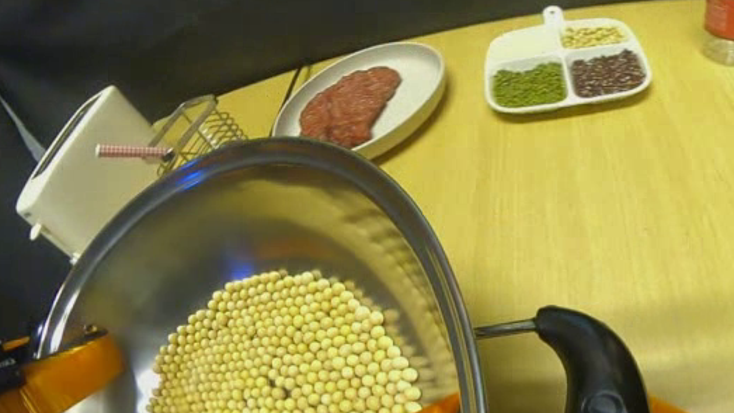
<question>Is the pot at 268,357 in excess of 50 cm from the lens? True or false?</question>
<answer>False</answer>
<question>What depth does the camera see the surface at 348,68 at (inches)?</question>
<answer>Around 22.1 in</answer>
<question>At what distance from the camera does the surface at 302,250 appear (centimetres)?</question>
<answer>Around 24.4 cm</answer>
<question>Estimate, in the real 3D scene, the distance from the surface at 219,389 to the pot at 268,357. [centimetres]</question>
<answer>Around 4.2 cm</answer>
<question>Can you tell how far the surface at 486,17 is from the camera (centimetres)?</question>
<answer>Around 52.9 cm</answer>
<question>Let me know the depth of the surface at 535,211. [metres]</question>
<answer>Around 0.315 m</answer>
